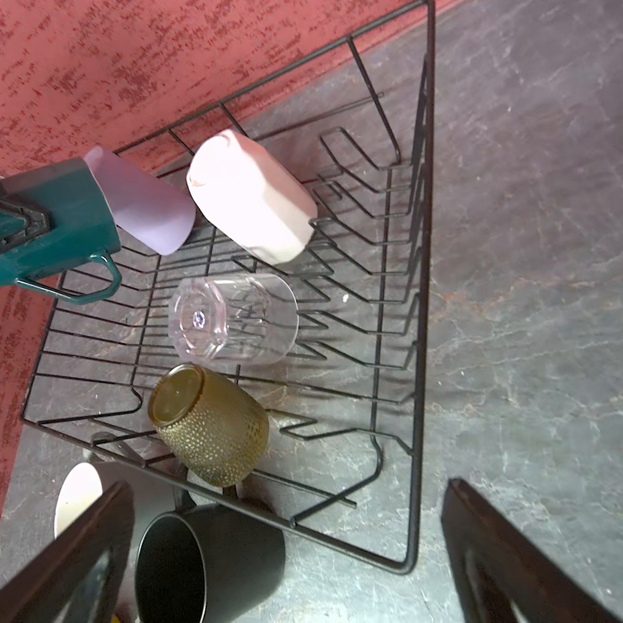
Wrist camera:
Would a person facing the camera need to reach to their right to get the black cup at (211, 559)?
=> yes
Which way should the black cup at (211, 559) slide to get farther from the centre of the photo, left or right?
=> left
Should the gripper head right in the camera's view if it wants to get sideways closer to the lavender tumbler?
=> no
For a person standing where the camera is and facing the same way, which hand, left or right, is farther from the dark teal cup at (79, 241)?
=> right
